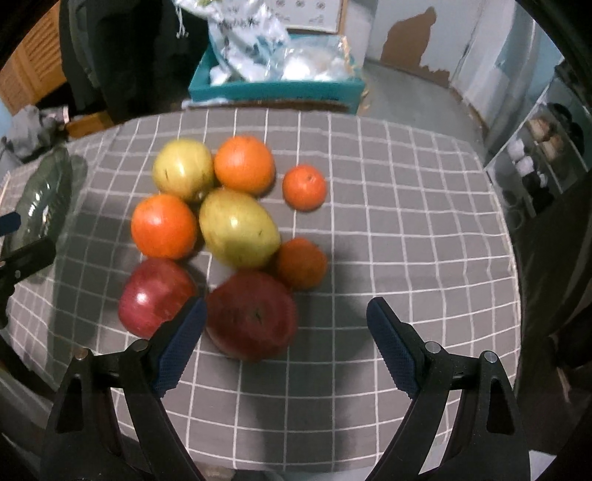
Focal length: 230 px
Is the grey checked tablecloth located at [407, 229] in excess of 160 millimeters from the lens? yes
Given 160 millimeters, is the surface at [201, 192] nearer the camera than that? no
how much farther is the surface at [404, 107] compared to the surface at [141, 217]
A rough figure will do. Around 740 millimeters deeper.
distance from camera to the surface at [149, 336]? A rough figure will do. The surface at [149, 336] sits about 140 millimeters away.
